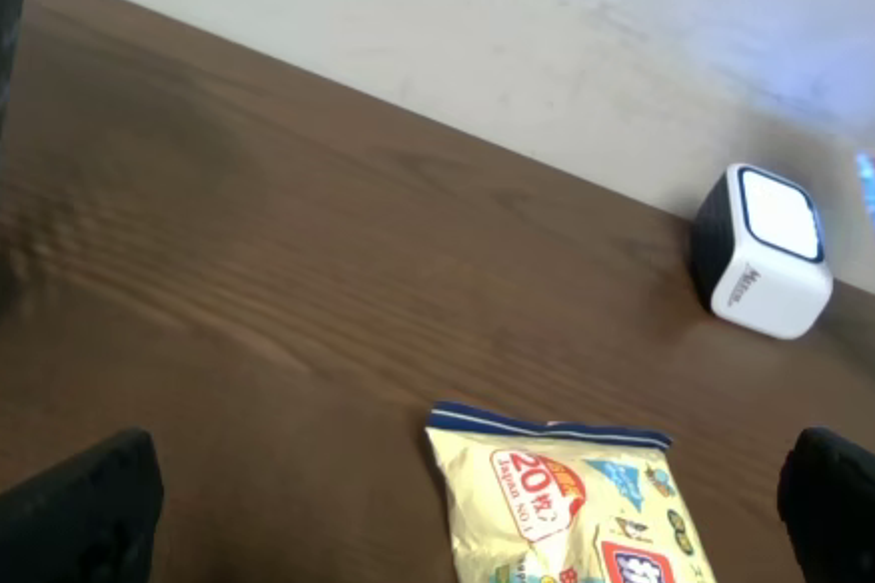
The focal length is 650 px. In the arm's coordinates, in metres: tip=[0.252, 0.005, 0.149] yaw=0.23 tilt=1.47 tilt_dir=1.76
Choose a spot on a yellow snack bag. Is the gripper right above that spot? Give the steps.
Yellow snack bag: pixel (570, 524)
Where the gripper would land: below the image
Gap right in the image: about 0.095 m
Gap up in the image: about 0.092 m
Image right, in the arm's axes = (cos(yaw), sin(yaw)) = (cos(0.23), sin(0.23)) = (0.974, 0.228)
Image up, in the arm's axes = (-sin(yaw), cos(yaw)) = (-0.228, 0.974)
Move = gap right * image right + gap up * image up = 0.095 * (0.974, 0.228) + 0.092 * (-0.228, 0.974) = (0.072, 0.111) m
Goal = tip + move = (0.252, 0.005) + (0.072, 0.111) = (0.324, 0.116) m
Distance to move = sqrt(0.072^2 + 0.111^2) = 0.132 m
Lined up (within 0.02 m)? 0.132 >= 0.02, so no
